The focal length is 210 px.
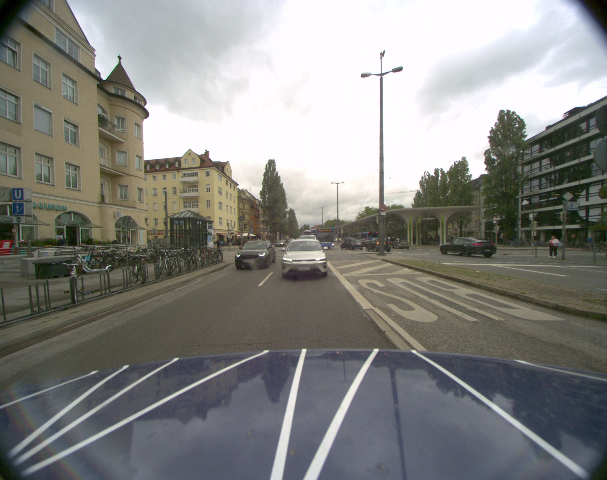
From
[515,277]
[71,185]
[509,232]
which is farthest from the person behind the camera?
[509,232]

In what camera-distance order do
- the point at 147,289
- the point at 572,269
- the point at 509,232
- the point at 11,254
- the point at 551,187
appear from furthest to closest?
the point at 509,232 → the point at 551,187 → the point at 11,254 → the point at 572,269 → the point at 147,289

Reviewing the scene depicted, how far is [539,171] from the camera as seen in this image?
137 ft

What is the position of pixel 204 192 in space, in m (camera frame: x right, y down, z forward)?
(-22.52, -11.09, 47.76)

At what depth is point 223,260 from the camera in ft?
56.2

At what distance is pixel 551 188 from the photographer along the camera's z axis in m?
39.4

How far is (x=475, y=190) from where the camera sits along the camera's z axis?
64.1 metres

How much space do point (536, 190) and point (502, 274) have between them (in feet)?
169

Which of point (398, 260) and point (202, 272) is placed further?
point (398, 260)

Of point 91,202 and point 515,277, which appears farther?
point 91,202

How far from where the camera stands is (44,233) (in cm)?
1652

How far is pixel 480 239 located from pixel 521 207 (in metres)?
16.3

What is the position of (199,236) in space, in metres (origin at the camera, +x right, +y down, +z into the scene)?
(-9.81, -0.58, 19.85)

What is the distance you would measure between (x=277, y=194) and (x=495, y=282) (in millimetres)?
73551

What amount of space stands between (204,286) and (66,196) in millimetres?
20043

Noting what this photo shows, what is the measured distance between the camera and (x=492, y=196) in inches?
1770

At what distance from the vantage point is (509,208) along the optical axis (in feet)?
140

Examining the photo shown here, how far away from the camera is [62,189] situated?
17785mm

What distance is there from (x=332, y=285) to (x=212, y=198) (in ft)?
153

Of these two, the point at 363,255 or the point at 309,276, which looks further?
the point at 363,255

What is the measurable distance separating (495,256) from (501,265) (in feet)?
18.2

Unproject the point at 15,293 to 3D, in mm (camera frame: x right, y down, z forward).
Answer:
(-9392, 1646, 6923)

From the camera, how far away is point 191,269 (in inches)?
463
